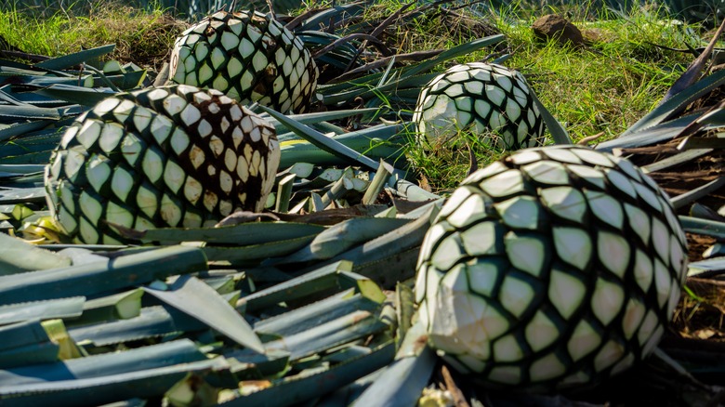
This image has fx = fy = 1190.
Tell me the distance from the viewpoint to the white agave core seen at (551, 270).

2.19 metres from the camera.

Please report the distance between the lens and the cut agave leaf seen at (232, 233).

Approximately 2.64 metres.

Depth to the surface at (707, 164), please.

Around 2.96 metres.

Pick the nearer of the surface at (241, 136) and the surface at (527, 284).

The surface at (527, 284), I think.

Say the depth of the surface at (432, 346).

Roughly 2.29 metres.

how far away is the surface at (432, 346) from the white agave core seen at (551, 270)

I'd say 0.28 metres.

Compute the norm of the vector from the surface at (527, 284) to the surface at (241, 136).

Just about 1.01 metres.

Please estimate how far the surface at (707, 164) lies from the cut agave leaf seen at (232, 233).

1.20 metres

